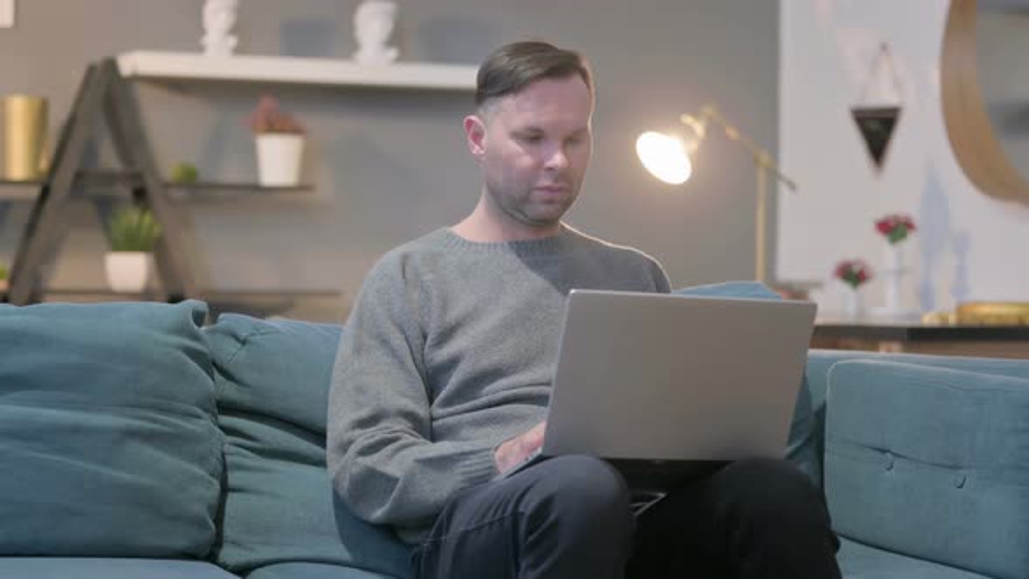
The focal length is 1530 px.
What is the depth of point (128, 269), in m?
4.844
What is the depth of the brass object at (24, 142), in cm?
479.3
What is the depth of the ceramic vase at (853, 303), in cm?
485.9
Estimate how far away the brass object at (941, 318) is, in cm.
396.7
